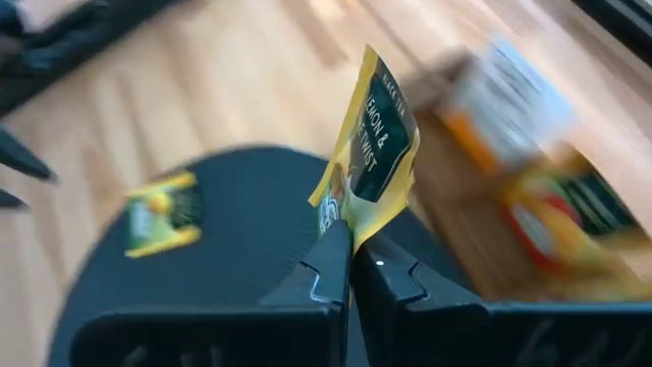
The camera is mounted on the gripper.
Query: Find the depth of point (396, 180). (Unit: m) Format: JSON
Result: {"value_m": 0.087}
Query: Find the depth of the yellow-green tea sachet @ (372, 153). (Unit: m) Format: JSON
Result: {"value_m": 0.098}
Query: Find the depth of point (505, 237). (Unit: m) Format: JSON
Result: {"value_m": 0.240}
